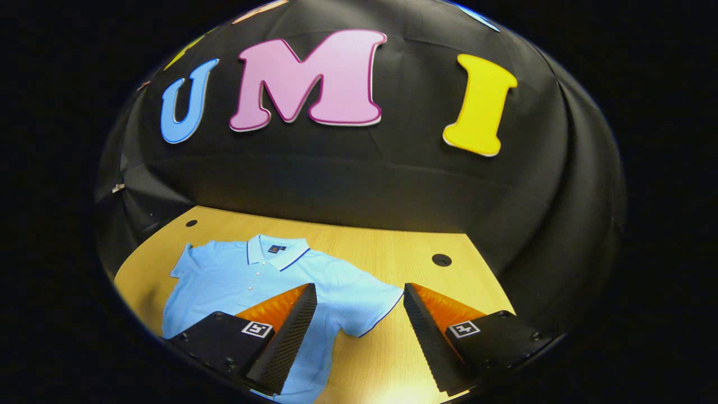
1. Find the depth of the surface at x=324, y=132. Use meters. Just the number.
0.353
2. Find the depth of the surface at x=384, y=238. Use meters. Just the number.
0.498
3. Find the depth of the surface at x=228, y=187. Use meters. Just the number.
0.470
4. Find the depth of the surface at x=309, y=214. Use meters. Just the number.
0.527
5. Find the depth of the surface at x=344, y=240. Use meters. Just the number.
0.477
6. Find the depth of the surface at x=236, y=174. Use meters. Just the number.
0.430
